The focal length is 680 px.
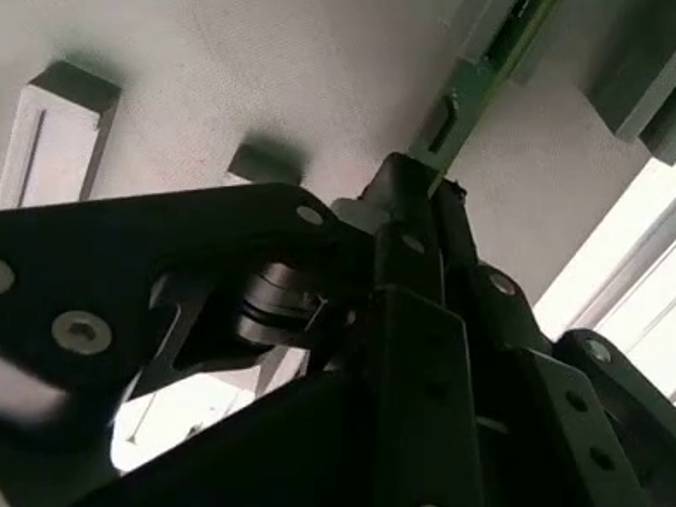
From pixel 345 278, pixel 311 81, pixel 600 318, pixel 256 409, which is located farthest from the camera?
pixel 600 318

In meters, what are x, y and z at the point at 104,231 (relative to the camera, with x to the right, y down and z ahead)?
(-0.030, -0.003, 0.088)

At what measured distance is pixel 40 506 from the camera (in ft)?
0.213

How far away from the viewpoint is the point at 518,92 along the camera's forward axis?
15.4 centimetres

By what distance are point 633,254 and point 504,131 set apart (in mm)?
57

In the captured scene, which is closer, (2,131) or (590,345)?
(590,345)

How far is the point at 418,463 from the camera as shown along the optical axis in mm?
70

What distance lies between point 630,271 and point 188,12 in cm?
13.4

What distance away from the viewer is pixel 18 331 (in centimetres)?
6.9

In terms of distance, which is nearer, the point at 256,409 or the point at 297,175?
the point at 256,409

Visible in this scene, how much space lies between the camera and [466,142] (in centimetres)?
16.1

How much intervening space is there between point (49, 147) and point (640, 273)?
157mm

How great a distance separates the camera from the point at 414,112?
0.519 ft

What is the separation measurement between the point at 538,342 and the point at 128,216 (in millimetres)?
66

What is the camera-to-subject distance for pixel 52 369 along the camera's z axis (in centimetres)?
6.7

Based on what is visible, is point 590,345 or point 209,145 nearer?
point 590,345

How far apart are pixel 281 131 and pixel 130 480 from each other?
0.110 metres

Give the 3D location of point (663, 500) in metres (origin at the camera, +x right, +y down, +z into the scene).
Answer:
(0.048, 0.036, 0.099)

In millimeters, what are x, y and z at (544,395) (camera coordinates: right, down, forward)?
(28, 19, 90)

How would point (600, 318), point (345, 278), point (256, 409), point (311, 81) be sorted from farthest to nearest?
point (600, 318)
point (311, 81)
point (345, 278)
point (256, 409)

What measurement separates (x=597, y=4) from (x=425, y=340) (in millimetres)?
95

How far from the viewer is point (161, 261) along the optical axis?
89 millimetres

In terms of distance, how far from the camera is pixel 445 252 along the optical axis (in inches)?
5.01
